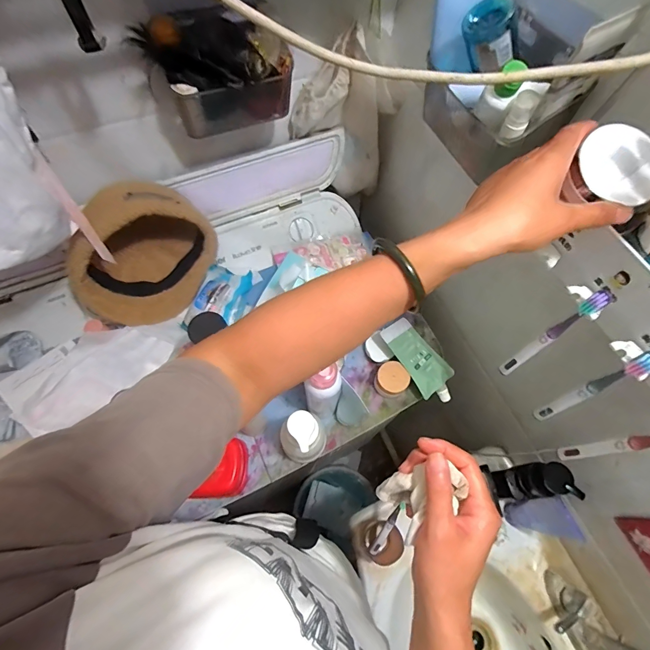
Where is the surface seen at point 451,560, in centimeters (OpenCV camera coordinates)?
(9.6, 17.8, 27.5)

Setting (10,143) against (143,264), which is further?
(143,264)

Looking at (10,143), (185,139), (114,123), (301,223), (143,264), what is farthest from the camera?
(301,223)

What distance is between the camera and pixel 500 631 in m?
0.719

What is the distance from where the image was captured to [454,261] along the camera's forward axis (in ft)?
0.906

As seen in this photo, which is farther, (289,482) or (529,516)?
(289,482)

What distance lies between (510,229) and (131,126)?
1.859 ft

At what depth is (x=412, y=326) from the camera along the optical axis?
685 mm

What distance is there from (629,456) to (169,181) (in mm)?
803

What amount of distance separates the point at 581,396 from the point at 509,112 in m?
0.295

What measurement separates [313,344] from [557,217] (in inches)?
8.08

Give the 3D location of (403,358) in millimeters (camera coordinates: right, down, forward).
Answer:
(134, 56, 620)

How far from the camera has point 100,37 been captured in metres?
0.357

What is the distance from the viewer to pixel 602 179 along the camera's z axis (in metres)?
0.289

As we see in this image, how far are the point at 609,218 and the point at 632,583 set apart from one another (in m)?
0.625

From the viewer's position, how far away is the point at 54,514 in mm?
195

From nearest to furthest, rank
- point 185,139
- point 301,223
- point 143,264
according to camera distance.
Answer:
point 185,139, point 143,264, point 301,223

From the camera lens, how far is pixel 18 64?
0.442 metres

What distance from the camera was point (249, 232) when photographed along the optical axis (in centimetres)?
74.2

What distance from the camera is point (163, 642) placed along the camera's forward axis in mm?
193

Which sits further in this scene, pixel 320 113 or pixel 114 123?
pixel 320 113

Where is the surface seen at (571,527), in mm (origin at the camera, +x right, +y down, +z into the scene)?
(364, 298, 537)

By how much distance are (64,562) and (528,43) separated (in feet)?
1.947
